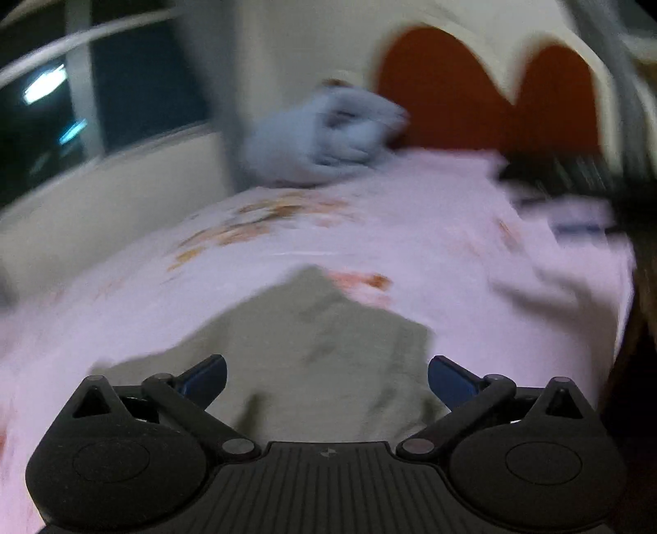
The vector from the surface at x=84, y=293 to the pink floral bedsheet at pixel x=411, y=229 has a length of 95 cm.
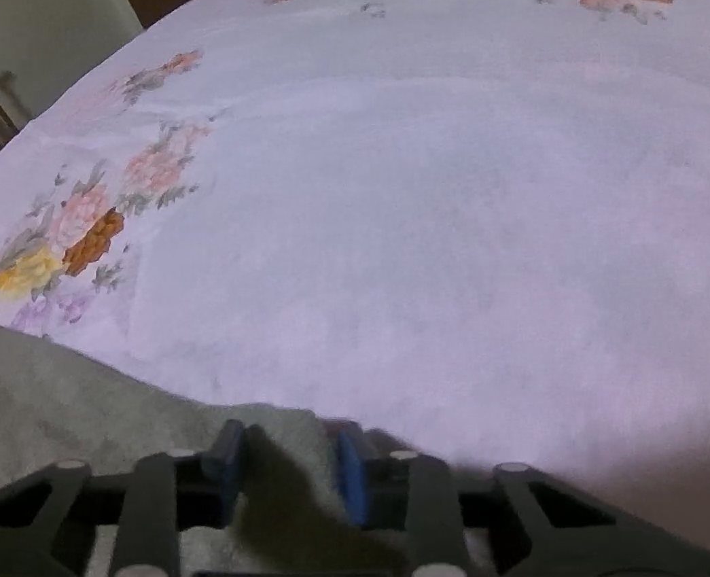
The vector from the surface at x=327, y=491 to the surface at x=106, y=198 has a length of 33 cm.
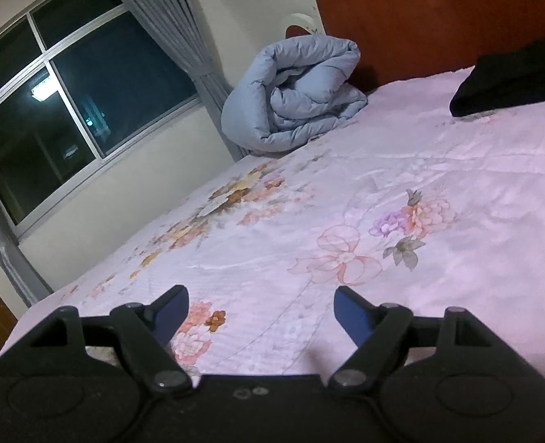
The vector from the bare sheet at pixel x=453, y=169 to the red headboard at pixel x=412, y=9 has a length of 64 cm.
